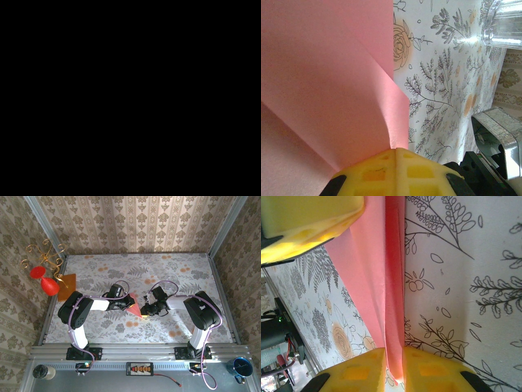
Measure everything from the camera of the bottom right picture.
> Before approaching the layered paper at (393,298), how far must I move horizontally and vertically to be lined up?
Left by 0.1 cm / up by 3.3 cm
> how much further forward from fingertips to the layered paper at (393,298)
0.8 cm
